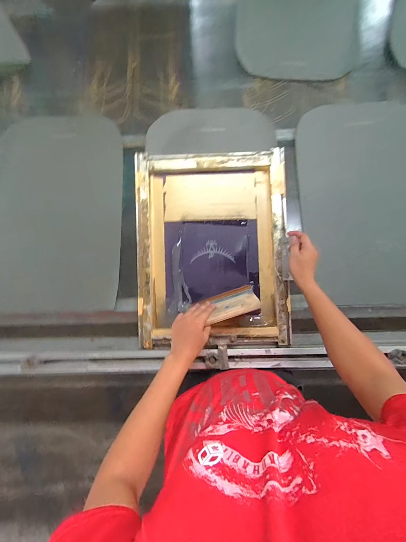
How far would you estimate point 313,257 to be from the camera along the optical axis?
0.53m

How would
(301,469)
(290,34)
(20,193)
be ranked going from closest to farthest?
(301,469) < (20,193) < (290,34)

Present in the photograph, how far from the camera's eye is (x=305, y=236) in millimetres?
577

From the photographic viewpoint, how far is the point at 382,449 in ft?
0.74

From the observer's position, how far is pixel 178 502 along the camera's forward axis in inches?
8.45

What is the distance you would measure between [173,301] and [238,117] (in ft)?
1.96

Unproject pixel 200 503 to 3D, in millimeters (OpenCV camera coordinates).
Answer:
(-2, 209, 208)

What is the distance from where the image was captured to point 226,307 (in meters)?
0.57

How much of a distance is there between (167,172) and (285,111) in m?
0.45

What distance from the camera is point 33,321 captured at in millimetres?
698

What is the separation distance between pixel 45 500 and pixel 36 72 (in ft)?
6.68

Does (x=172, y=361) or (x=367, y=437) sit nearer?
(x=367, y=437)

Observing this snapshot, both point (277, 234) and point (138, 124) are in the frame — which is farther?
point (138, 124)

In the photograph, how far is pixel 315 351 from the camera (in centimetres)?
61.0

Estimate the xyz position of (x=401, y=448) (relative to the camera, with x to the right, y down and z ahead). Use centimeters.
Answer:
(19.3, 17.3, 22.5)

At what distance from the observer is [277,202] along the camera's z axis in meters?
0.65

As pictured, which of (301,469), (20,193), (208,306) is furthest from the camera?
(20,193)

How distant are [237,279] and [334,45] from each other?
80.8 cm

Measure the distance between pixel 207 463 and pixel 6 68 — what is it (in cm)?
132.5

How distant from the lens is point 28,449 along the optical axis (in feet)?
4.38

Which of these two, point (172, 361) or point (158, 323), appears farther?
point (158, 323)

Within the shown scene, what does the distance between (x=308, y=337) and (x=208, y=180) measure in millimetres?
524

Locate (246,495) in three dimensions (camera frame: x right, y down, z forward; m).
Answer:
(0.040, 0.204, 0.210)
